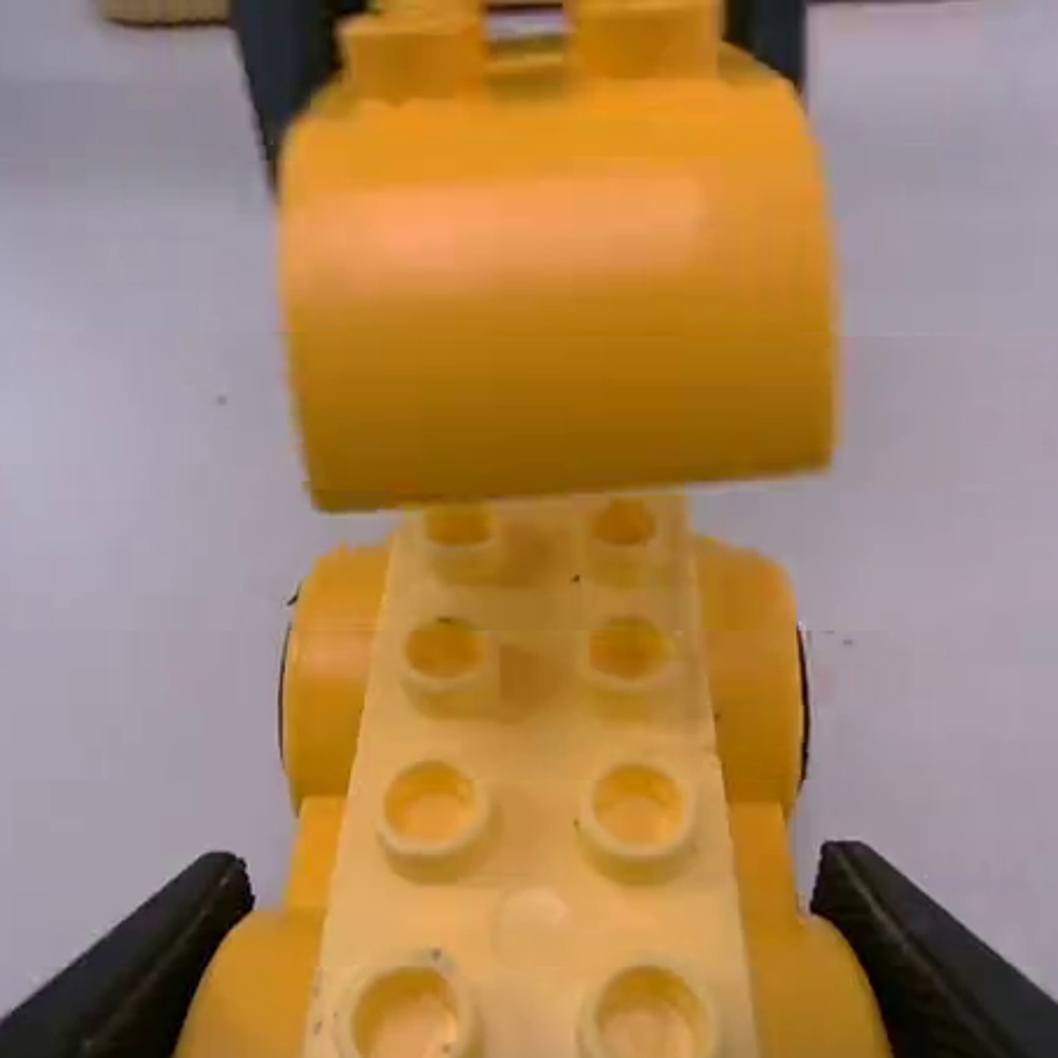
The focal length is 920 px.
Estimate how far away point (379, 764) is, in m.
0.077
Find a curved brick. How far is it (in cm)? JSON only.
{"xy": [559, 302], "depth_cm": 5.2}
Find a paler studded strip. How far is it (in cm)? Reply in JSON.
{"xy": [536, 792], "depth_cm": 7.5}
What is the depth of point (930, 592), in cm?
14.0
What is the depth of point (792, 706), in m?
0.095
